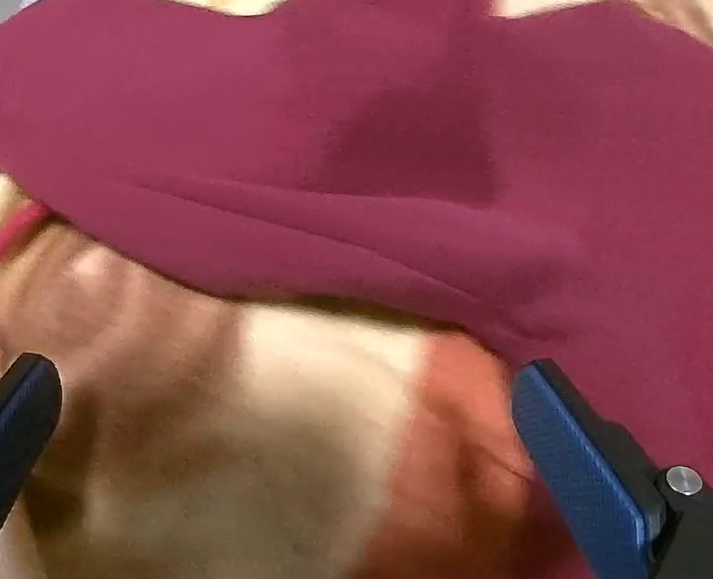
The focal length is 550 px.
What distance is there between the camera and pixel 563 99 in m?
0.210

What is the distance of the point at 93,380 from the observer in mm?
136

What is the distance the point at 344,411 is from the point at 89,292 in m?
0.082

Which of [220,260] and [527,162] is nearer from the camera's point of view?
[220,260]

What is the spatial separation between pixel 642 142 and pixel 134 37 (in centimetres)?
22.4

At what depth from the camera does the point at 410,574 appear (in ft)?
0.451

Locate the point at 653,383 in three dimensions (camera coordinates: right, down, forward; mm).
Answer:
(101, 34, 163)

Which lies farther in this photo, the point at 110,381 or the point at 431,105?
the point at 431,105

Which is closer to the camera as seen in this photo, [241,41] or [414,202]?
[414,202]

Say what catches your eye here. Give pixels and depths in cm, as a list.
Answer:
- dark red fleece garment (426, 152): 16.7 cm
- patterned blanket (205, 523): 12.9 cm

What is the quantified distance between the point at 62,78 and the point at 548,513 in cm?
23.9

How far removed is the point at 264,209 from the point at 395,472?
0.083 metres

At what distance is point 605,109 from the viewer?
0.686 feet

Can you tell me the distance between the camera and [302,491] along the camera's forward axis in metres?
0.140

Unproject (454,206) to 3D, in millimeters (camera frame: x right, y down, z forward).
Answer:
(31, -25, 168)

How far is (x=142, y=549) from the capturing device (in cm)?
12.1

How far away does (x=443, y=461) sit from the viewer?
0.505 feet

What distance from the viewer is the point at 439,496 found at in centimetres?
14.9
